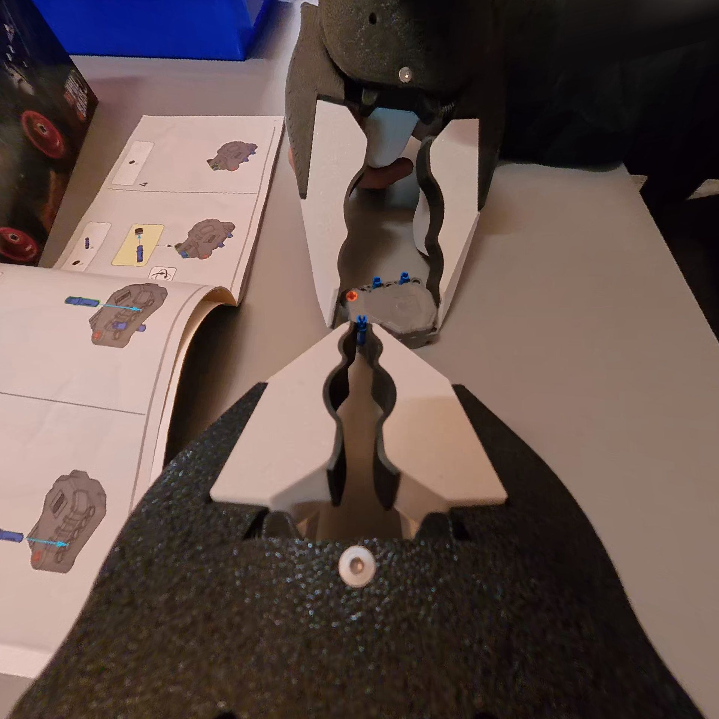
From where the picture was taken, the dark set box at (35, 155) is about 210 millimetres away.
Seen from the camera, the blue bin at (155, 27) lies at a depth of 291 millimetres.
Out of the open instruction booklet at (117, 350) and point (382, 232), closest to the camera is the open instruction booklet at (117, 350).
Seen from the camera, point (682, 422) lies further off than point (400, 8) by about 35 millimetres.
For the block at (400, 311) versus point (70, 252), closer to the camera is the block at (400, 311).
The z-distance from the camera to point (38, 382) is 135 millimetres.
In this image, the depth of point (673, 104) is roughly 208 millimetres.
